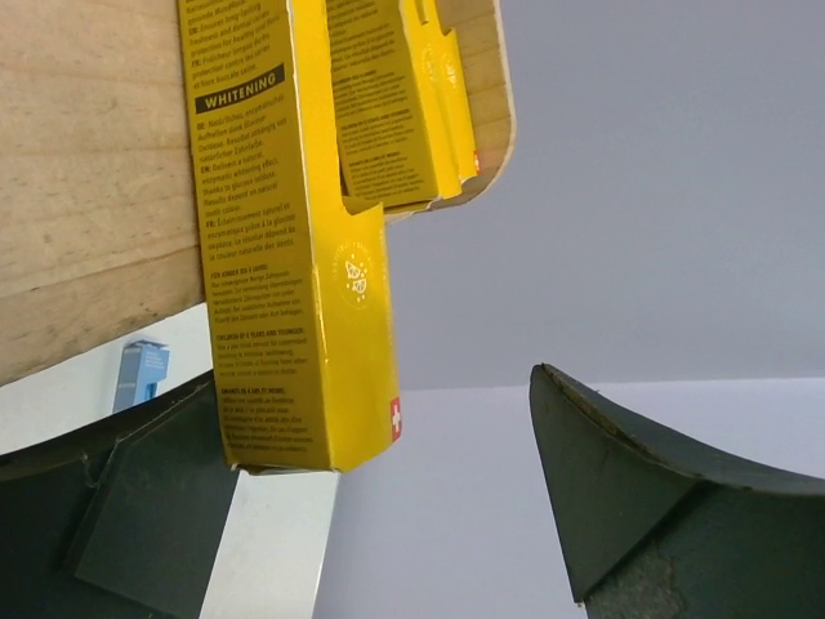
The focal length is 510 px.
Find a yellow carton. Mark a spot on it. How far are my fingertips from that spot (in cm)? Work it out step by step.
Where the fingertips would meet: pixel (392, 373), depth ≈ 14.9 cm
Yellow carton: pixel (297, 277), depth ≈ 10.6 cm
Forward = object depth - fingertip depth = 10.6 - 14.9 = -4.3 cm
Right of the fingertips ≈ -1.9 cm
Down from the fingertips ≈ -2.5 cm
Distance = sqrt(forward^2 + right^2 + down^2) = sqrt((-4.3)^2 + (-1.9)^2 + (-2.5)^2) = 5.3 cm
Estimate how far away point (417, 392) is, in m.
1.035
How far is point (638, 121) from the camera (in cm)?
53.0
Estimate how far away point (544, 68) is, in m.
0.494
